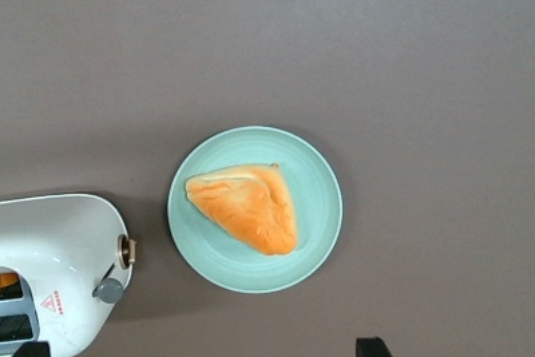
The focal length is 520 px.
fingers to the toaster how far
(Unit: mm)
Answer: 358
